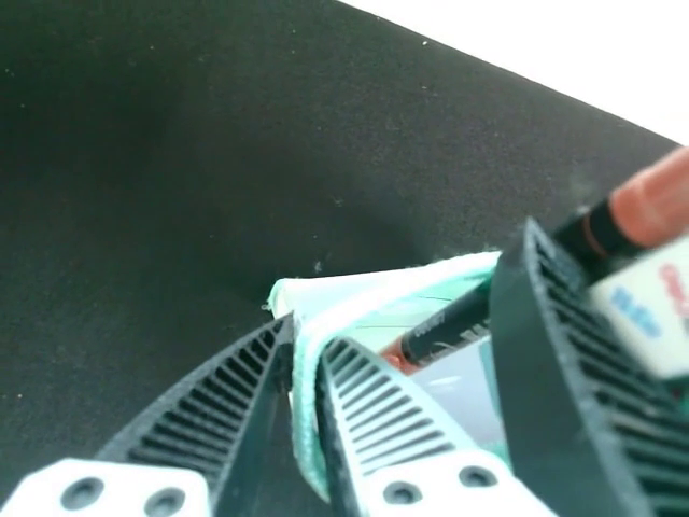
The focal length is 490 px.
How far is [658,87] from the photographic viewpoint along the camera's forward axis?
0.304m

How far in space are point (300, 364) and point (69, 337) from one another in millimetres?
171

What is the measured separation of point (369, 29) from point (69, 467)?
0.868ft

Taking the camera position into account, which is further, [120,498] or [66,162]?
[66,162]

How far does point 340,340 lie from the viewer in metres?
0.124

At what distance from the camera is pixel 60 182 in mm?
244

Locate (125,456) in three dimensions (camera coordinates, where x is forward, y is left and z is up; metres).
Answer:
(0.084, 0.035, -0.035)

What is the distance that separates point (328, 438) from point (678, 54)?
343 millimetres

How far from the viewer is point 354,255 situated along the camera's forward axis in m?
0.266

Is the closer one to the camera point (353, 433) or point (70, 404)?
point (353, 433)

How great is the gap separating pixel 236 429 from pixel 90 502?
2.9 cm

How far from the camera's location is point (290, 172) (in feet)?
0.867

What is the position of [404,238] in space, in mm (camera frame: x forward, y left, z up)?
(272, -40, 8)

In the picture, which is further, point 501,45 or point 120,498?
point 501,45

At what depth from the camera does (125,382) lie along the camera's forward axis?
9.54 inches

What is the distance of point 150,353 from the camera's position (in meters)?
0.245

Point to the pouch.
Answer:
(373, 296)

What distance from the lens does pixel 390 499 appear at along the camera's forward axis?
0.073 meters
